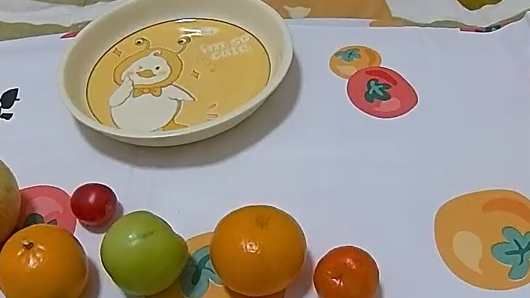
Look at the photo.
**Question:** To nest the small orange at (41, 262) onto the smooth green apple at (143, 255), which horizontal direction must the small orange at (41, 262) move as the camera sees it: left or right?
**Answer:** right

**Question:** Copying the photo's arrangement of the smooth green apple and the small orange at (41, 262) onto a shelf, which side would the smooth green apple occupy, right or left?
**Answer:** right

